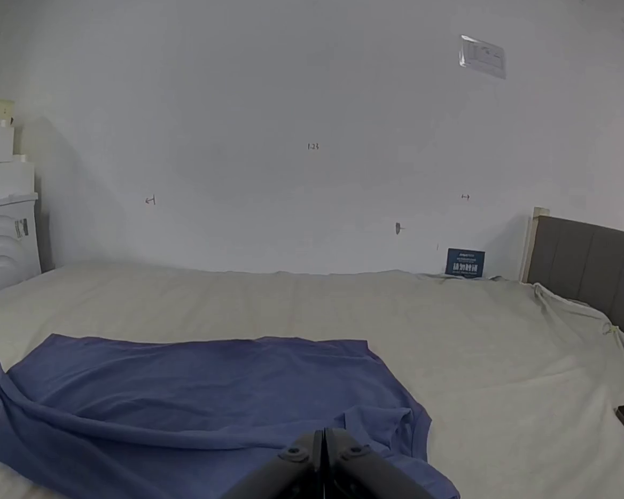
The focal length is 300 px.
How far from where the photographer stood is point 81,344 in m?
0.454

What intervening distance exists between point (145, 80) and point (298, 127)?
68.1 cm

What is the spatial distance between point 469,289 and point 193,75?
1270 millimetres

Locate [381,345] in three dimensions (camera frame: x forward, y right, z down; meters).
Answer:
(0.533, 0.130, 0.176)

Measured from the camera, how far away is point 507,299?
2.593 feet

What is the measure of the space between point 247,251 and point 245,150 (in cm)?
37.8

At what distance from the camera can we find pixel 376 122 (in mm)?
1062

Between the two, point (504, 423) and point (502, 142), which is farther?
point (502, 142)

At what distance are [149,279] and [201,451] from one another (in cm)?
75.5

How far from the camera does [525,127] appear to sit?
1.044 meters

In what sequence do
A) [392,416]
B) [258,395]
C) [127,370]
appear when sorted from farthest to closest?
[127,370], [258,395], [392,416]

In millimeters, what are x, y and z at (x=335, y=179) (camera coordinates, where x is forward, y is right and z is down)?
(1100, 82, -257)

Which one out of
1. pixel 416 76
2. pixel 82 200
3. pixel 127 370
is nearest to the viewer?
pixel 127 370

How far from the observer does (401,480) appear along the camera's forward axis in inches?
2.34

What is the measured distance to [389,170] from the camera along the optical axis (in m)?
1.091

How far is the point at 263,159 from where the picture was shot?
108.7cm

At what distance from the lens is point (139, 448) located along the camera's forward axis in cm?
25.2

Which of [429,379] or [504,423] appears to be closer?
[504,423]

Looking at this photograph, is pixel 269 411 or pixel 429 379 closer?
pixel 269 411

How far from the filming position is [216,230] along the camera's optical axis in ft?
3.700

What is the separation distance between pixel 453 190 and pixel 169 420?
1.164m

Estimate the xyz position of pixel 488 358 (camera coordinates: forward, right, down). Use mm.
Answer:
(471, 326, 192)

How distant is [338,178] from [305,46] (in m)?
0.544
